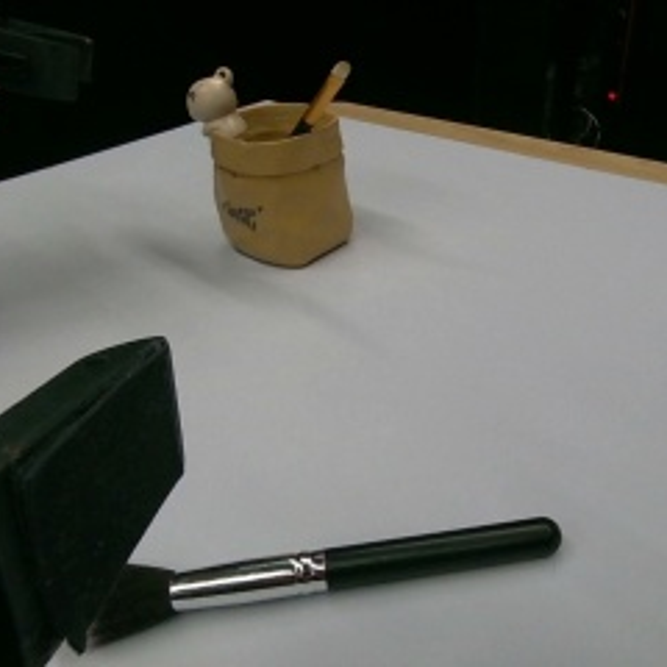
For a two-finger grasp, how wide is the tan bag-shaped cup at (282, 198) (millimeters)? 76
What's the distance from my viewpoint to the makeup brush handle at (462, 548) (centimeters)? 18.3
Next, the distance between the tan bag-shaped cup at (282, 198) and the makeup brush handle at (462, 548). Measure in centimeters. 22.4
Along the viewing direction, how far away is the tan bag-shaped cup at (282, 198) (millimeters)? 334
